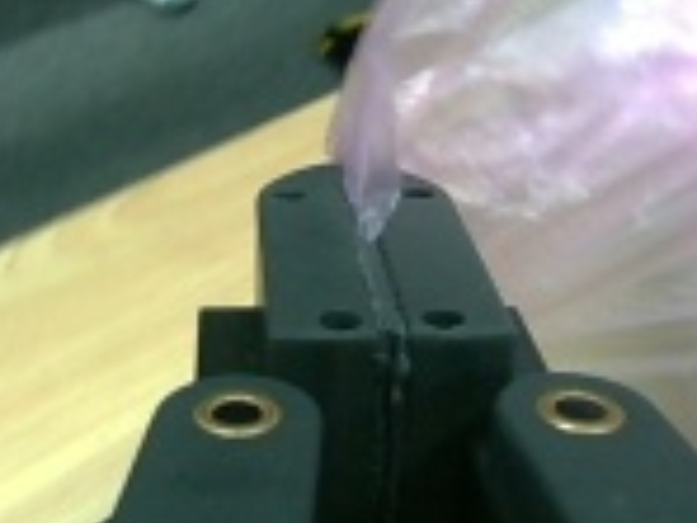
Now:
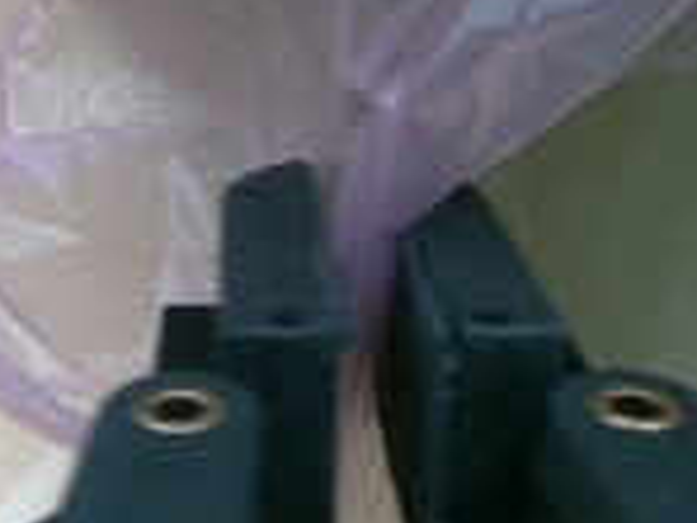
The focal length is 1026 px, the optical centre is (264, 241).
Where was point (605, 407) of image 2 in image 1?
on the gripper
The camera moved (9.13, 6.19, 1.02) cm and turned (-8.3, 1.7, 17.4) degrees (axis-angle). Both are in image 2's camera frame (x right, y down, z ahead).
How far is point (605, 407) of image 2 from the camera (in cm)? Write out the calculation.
In image 1: it moves with the camera, so can't triangulate
Depth ≈ 7.5 cm
